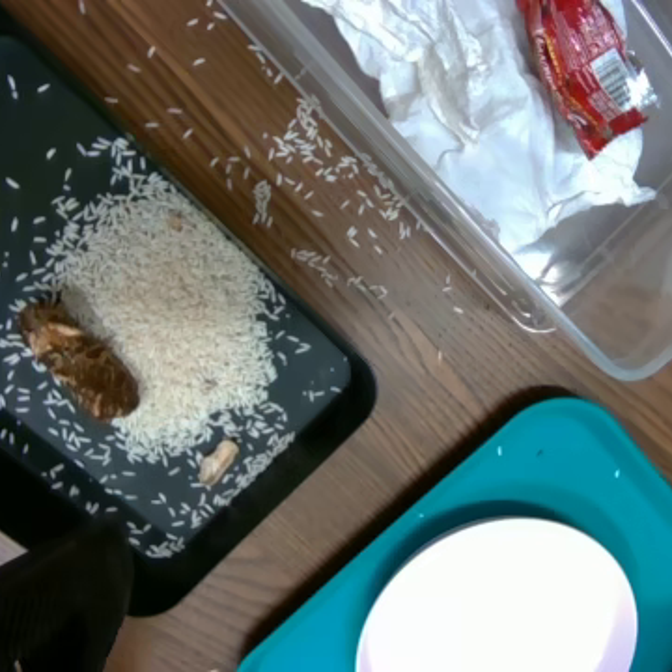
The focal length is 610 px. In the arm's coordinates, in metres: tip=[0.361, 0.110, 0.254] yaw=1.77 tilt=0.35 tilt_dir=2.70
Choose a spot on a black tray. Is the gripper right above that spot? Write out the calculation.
Black tray: at (32, 482)
Going straight down, the gripper lands at: (324, 319)
Error right in the image ≈ -0.156 m
Error up in the image ≈ -0.086 m
Image right, in the arm's axes = (cos(yaw), sin(yaw)) = (cos(1.77), sin(1.77)) = (-0.198, 0.980)
Image up, in the arm's axes = (-sin(yaw), cos(yaw)) = (-0.980, -0.198)
Move = error right × image right + error up × image up = -0.156 × (-0.198, 0.980) + (-0.086) × (-0.980, -0.198) = (0.115, -0.136) m
Target = tip + move = (0.361, 0.110) + (0.115, -0.136) = (0.476, -0.026) m
Distance to move = √(0.115² + (-0.136)²) = 0.178 m
Lined up (within 0.02 m)? 0.178 ≥ 0.02, so no
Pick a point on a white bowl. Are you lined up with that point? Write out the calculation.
White bowl: at (508, 600)
Going straight down, the gripper lands at: (324, 319)
Error right in the image ≈ 0.116 m
Error up in the image ≈ -0.188 m
Image right, in the arm's axes = (cos(yaw), sin(yaw)) = (cos(1.77), sin(1.77)) = (-0.198, 0.980)
Image up, in the arm's axes = (-sin(yaw), cos(yaw)) = (-0.980, -0.198)
Move = error right × image right + error up × image up = 0.116 × (-0.198, 0.980) + (-0.188) × (-0.980, -0.198) = (0.161, 0.151) m
Target = tip + move = (0.361, 0.110) + (0.161, 0.151) = (0.522, 0.261) m
Distance to move = √(0.161² + 0.151²) = 0.221 m
Lined up (within 0.02 m)? 0.221 ≥ 0.02, so no
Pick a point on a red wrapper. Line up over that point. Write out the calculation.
Red wrapper: at (596, 81)
Going straight down, the gripper lands at: (324, 319)
Error right in the image ≈ 0.143 m
Error up in the image ≈ 0.129 m
Image right, in the arm's axes = (cos(yaw), sin(yaw)) = (cos(1.77), sin(1.77)) = (-0.198, 0.980)
Image up, in the arm's axes = (-sin(yaw), cos(yaw)) = (-0.980, -0.198)
Move = error right × image right + error up × image up = 0.143 × (-0.198, 0.980) + 0.129 × (-0.980, -0.198) = (-0.155, 0.115) m
Target = tip + move = (0.361, 0.110) + (-0.155, 0.115) = (0.206, 0.225) m
Distance to move = √((-0.155)² + 0.115²) = 0.193 m
Already lined up (within 0.02 m)? 0.193 ≥ 0.02, so no
